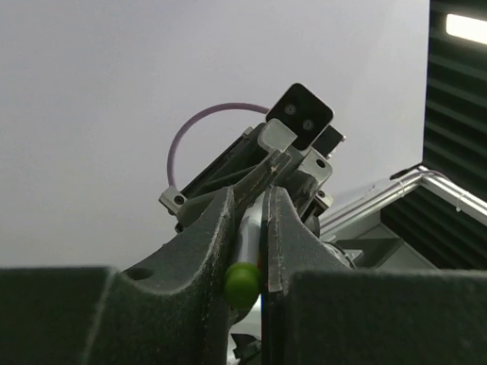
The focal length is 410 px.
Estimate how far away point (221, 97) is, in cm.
69.5
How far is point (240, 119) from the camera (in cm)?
73.3
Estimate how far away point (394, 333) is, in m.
0.03
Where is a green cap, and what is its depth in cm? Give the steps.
Position in the image: (243, 274)
Endpoints: (242, 262), (242, 308)
Span in pixels = 308 − 262 = 46 px
Real span ≈ 1.1 cm
Distance from the camera = focal length × real span / span in pixels = 410 × 1.1 / 46 = 9.8 cm
